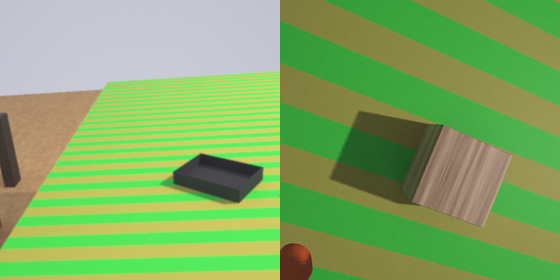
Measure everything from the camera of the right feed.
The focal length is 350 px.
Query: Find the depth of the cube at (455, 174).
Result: 234 mm
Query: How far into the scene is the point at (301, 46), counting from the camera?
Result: 266 mm
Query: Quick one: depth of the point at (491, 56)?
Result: 291 mm
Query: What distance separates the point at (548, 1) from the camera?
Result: 297 mm
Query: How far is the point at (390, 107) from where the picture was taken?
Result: 279 mm
